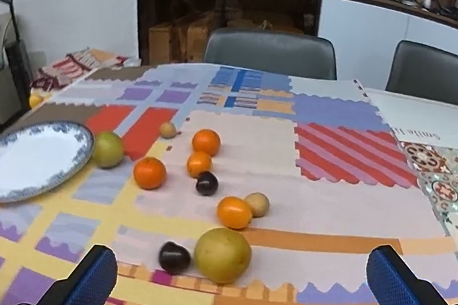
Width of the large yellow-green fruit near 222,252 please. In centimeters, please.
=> 4.6 centimeters.
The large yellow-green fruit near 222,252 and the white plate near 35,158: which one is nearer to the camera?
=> The large yellow-green fruit.
